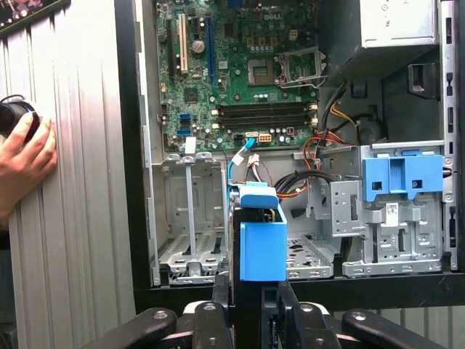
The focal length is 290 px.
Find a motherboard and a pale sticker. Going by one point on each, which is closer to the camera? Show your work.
Motherboard: at (241, 67), depth ≈ 44.5 cm
Pale sticker: at (391, 207), depth ≈ 30.8 cm
Compare the depths: 30.8 < 44.5
Closer to the camera: pale sticker
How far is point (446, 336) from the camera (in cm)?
48.4
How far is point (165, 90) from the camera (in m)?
0.444
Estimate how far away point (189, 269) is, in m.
0.317
